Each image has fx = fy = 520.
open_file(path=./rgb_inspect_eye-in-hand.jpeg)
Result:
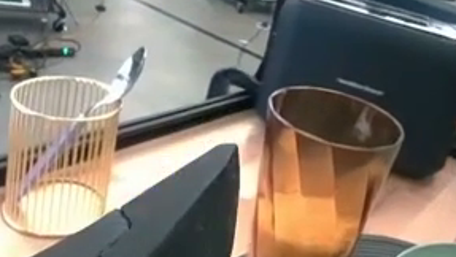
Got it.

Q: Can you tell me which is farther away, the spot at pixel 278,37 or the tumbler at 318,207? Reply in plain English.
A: Comparing the spot at pixel 278,37 with the tumbler at 318,207, the object at greater depth is the spot at pixel 278,37.
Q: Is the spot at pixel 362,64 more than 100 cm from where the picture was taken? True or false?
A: false
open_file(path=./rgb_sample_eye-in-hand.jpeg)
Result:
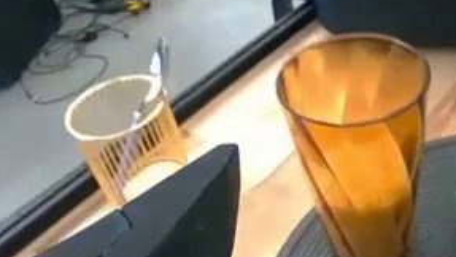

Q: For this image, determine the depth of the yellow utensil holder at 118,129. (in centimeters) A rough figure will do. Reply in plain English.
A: Measured from the camera, the yellow utensil holder at 118,129 is 43 cm away.
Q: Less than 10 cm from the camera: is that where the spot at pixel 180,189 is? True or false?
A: true
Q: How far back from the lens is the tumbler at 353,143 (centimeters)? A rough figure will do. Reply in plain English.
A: By my estimate, the tumbler at 353,143 is 27 cm from the camera.
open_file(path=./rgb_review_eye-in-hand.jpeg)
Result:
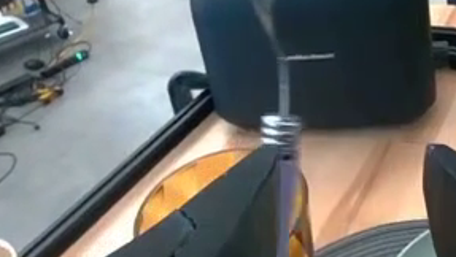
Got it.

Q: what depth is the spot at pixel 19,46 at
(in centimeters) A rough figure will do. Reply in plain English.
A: Looking through the camera, the spot at pixel 19,46 is about 341 cm away.
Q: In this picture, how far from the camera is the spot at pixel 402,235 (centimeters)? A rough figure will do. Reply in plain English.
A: The spot at pixel 402,235 appears at a camera distance of 42 cm.
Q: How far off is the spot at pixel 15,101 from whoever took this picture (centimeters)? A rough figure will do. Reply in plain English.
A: Looking through the camera, the spot at pixel 15,101 is about 282 cm away.
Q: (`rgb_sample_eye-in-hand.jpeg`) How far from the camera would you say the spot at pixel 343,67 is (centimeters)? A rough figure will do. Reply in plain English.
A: The distance between the lens and the spot at pixel 343,67 is 33 cm.
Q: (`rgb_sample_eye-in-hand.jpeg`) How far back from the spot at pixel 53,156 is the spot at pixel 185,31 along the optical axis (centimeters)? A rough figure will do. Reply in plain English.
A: The spot at pixel 185,31 sits deeper in the scene than the spot at pixel 53,156, by 53 cm.
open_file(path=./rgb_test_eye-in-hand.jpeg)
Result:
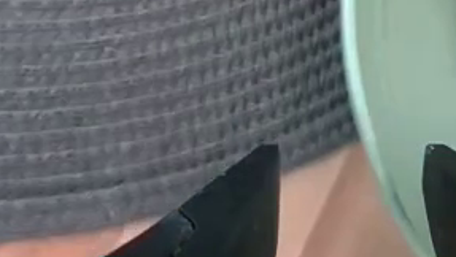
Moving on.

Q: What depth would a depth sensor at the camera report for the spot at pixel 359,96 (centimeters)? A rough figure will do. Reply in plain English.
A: The spot at pixel 359,96 is at a depth of 11 cm.
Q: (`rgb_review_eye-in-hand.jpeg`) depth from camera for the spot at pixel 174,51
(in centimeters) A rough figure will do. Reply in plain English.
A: The spot at pixel 174,51 lies at roughly 289 cm from the camera.
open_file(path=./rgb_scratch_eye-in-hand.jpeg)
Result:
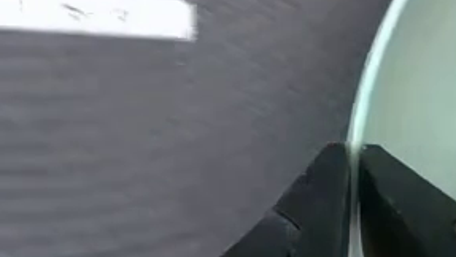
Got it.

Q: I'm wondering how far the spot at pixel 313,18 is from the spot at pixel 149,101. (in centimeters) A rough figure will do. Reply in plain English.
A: The spot at pixel 149,101 and the spot at pixel 313,18 are 5 cm apart.
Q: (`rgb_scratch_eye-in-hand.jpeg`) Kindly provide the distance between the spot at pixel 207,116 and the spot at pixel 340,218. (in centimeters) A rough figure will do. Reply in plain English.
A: The Euclidean distance from the spot at pixel 207,116 to the spot at pixel 340,218 measures 6 cm.
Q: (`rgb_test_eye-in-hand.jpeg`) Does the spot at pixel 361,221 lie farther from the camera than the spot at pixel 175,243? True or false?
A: true
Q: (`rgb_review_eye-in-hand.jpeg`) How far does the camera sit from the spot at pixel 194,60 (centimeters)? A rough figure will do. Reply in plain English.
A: The distance between the lens and the spot at pixel 194,60 is 275 cm.
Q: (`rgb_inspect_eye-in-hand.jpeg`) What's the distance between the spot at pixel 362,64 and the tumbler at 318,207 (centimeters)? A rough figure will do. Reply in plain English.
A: The direct distance between the spot at pixel 362,64 and the tumbler at 318,207 works out to 30 cm.
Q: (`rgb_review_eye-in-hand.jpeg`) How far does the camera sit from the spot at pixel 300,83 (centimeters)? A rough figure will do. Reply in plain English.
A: The camera is separated from the spot at pixel 300,83 by 52 cm.
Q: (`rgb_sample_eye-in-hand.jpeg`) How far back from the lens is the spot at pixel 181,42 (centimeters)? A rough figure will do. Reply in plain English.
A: Seen from the camera, the spot at pixel 181,42 lies at a depth of 245 cm.
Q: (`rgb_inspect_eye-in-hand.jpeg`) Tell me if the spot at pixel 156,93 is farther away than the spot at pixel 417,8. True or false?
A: true
